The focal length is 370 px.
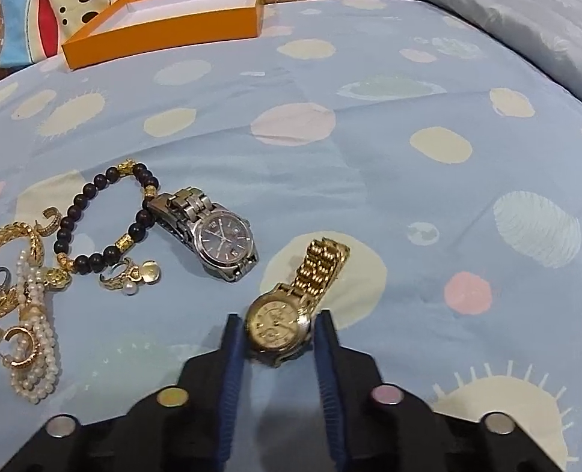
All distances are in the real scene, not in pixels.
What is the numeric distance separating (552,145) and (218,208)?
0.202 meters

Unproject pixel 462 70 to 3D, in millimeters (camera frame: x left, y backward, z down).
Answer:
(-134, -247, -128)

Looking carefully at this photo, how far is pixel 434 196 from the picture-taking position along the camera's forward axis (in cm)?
16.3

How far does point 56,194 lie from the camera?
187mm

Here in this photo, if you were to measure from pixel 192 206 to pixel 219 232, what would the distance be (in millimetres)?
15

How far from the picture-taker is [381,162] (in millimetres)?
181

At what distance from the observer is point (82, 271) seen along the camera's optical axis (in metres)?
0.149

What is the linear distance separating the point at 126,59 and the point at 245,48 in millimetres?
122

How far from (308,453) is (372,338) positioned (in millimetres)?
45

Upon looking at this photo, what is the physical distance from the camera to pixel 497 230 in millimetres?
147

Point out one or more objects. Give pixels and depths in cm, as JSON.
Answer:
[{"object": "gold watch", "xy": [281, 321], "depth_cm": 12.2}]

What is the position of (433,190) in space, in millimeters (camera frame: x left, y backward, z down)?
(-67, -166, -21)

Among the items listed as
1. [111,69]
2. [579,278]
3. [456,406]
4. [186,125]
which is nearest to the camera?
[456,406]

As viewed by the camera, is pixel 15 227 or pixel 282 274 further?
pixel 15 227

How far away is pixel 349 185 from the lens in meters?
0.172

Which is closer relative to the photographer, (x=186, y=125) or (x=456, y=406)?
(x=456, y=406)

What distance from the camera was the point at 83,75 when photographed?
301 millimetres

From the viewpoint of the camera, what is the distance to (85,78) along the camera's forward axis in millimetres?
294
